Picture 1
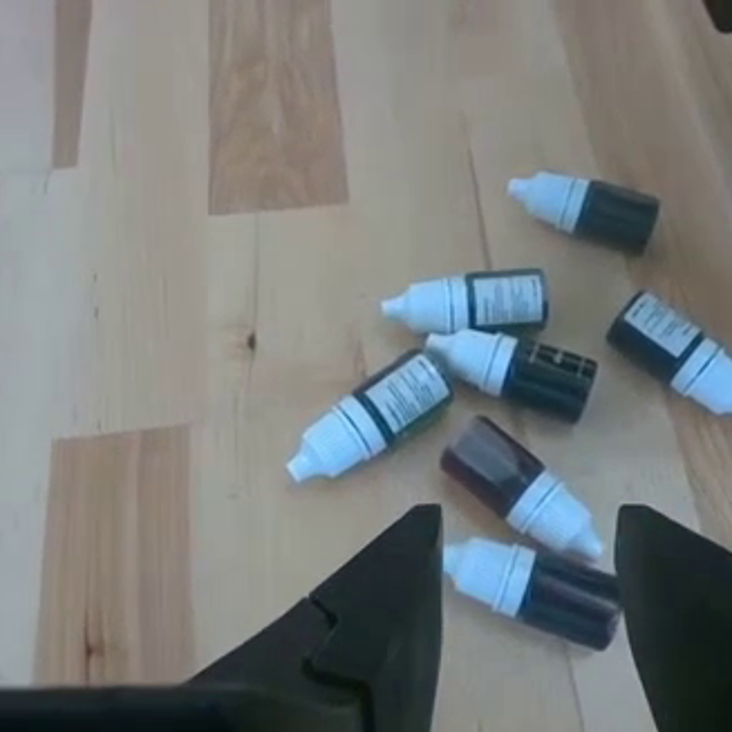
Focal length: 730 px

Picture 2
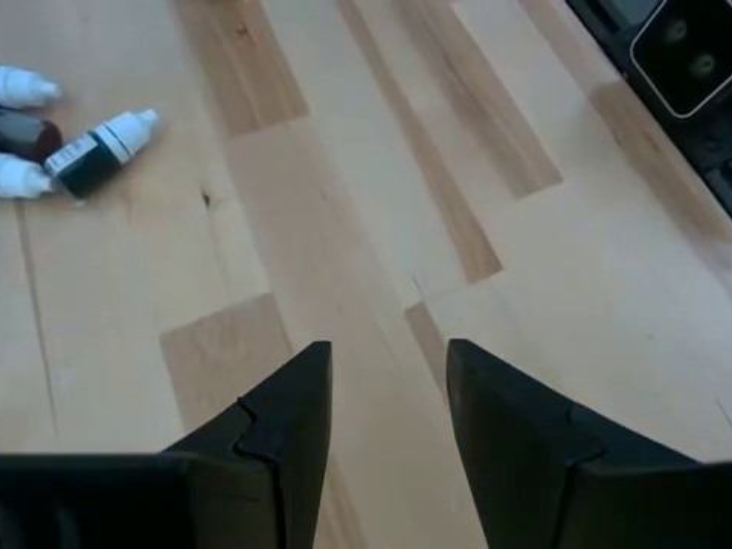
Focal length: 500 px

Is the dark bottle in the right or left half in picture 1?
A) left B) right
B
